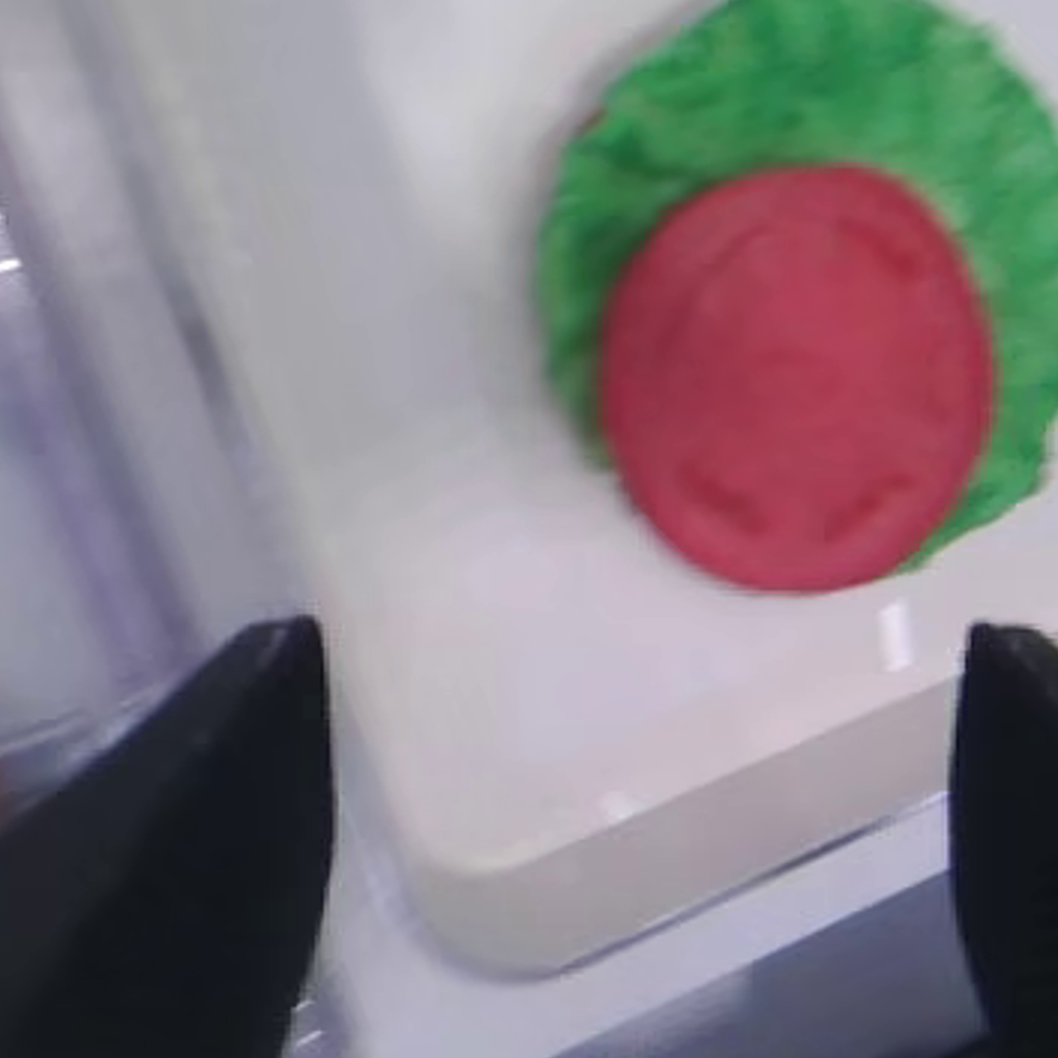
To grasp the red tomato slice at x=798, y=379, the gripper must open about 7.2 cm.
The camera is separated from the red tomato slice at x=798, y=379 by 25.0 cm.
